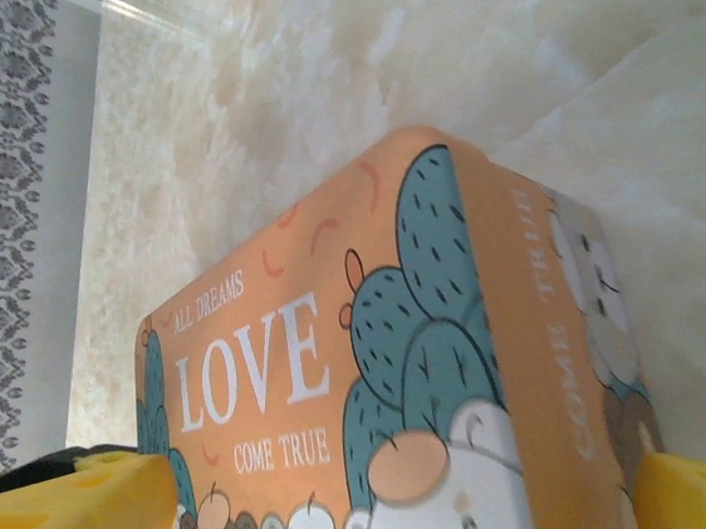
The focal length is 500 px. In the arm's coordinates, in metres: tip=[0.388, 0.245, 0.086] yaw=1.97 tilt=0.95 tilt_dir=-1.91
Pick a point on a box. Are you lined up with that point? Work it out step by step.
Box: at (395, 395)
Going straight down, the gripper lands at: (405, 479)
Offset right in the picture ≈ -0.002 m
Offset up in the picture ≈ 0.015 m
Picture right, in the arm's axes = (cos(yaw), sin(yaw)) = (cos(1.97), sin(1.97)) = (-0.389, 0.921)
Picture up, in the arm's axes = (-sin(yaw), cos(yaw)) = (-0.921, -0.389)
Move = offset right * picture right + offset up * picture up = -0.002 * (-0.389, 0.921) + 0.015 * (-0.921, -0.389) = (-0.013, -0.008) m
Target = tip + move = (0.388, 0.245) + (-0.013, -0.008) = (0.375, 0.237) m
Distance to move = sqrt((-0.013)^2 + (-0.008)^2) = 0.015 m
Lined up (within 0.02 m)? 0.015 < 0.02, so yes
